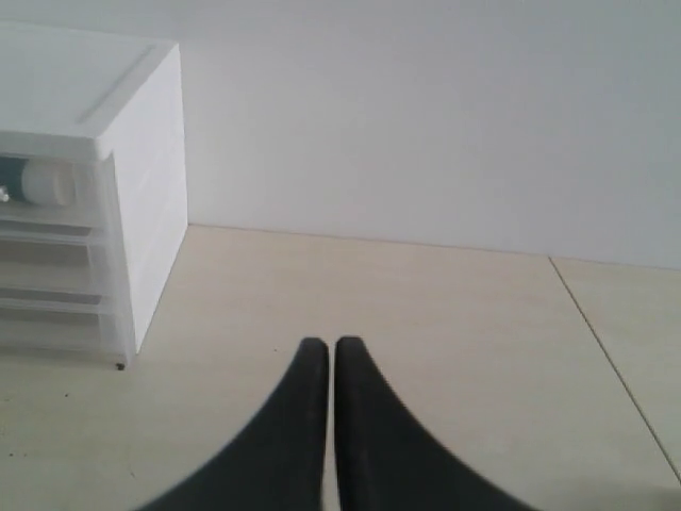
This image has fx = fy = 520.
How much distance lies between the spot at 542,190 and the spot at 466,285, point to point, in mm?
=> About 160 millimeters apart.
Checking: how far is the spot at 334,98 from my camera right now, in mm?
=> I'd estimate 611 millimeters.
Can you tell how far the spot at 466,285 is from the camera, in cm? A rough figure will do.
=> 68 centimeters, roughly.
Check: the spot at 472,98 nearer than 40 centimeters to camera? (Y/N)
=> N
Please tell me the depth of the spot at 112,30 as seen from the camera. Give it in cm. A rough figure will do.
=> It's 57 centimeters away.
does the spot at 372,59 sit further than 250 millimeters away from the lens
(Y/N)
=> Y
